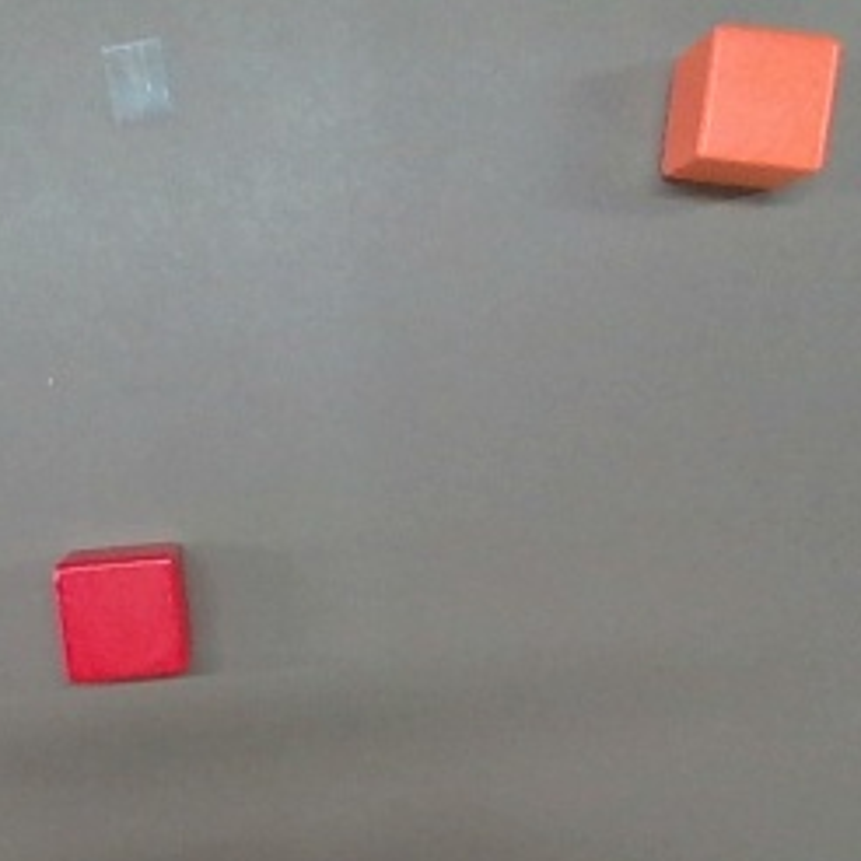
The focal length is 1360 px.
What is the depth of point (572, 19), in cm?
55.1
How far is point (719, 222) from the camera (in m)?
0.565
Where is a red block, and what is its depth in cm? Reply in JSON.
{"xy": [124, 614], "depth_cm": 54.3}
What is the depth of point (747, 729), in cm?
60.2
